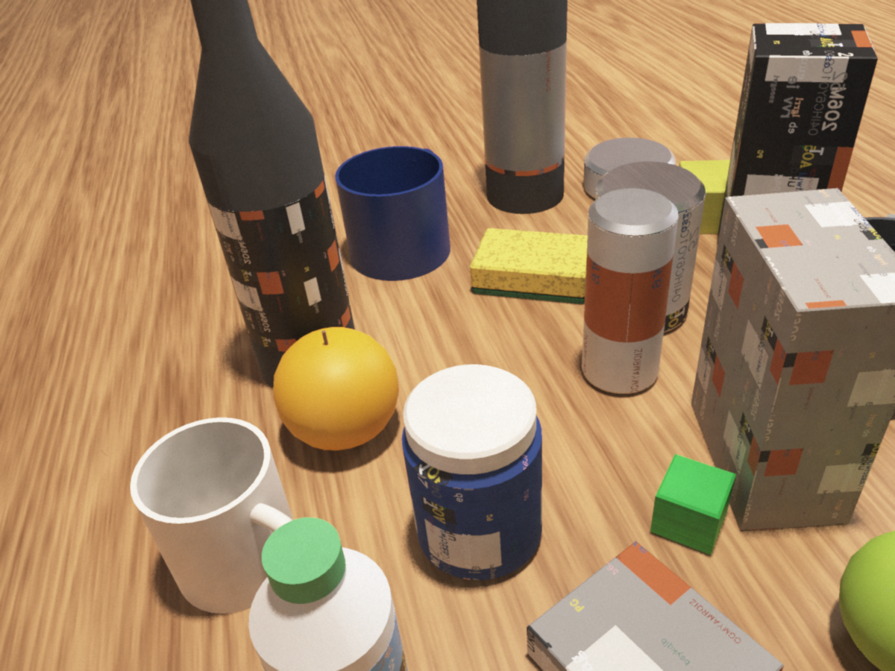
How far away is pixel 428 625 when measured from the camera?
402 mm

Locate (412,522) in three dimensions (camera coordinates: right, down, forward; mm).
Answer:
(-21, 112, 455)

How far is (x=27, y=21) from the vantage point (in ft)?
4.630

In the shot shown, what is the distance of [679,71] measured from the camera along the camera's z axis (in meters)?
0.972

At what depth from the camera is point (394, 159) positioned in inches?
26.76

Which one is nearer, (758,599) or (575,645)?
(575,645)

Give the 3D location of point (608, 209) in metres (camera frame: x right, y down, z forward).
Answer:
(0.097, -0.076, 0.459)

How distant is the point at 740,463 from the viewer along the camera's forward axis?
42.3 cm

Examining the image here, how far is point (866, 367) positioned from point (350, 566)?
9.91 inches

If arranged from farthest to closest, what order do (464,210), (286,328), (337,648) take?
1. (464,210)
2. (286,328)
3. (337,648)

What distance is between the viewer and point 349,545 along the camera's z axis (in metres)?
0.446

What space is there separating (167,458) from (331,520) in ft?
0.340

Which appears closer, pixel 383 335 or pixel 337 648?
pixel 337 648

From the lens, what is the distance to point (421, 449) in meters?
0.369

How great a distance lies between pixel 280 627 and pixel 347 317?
28.3cm

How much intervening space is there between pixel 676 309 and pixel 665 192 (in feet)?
0.296

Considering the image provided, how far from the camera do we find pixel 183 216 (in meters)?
0.776

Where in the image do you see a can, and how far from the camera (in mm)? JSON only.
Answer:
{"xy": [626, 288], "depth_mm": 466}
